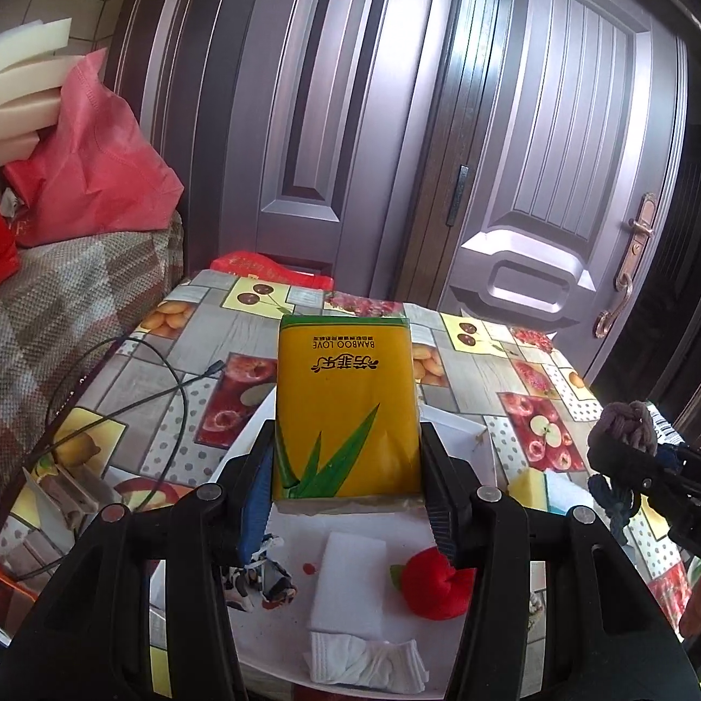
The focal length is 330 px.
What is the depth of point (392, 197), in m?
0.76
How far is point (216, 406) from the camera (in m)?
0.37
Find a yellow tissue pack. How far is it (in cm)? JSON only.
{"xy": [346, 408], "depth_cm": 10.7}
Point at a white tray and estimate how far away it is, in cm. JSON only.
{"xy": [292, 631], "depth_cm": 18.7}
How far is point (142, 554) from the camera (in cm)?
6.0
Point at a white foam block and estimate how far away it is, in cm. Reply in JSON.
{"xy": [348, 587], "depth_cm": 22.0}
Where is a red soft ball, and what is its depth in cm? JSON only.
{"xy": [433, 587], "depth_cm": 20.1}
